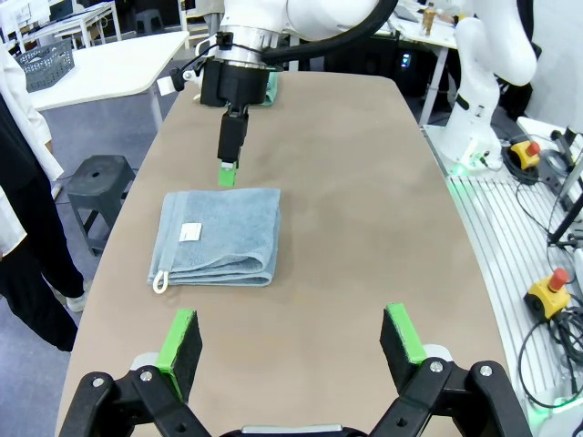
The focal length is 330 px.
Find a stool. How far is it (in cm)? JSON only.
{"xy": [148, 20], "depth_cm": 298.8}
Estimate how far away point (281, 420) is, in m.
0.328
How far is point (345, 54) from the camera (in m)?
1.731
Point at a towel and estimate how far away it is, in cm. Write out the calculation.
Location: (233, 252)
Edge pixels: (155, 242), (278, 238)
Size in the image = √((278 - 155)² + (242 - 238)²) = 123 px
Real size ≈ 18.9 cm
Depth = focal length × real size / size in the image = 330 × 18.9 / 123 = 50.7 cm
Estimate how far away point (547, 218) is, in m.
0.739
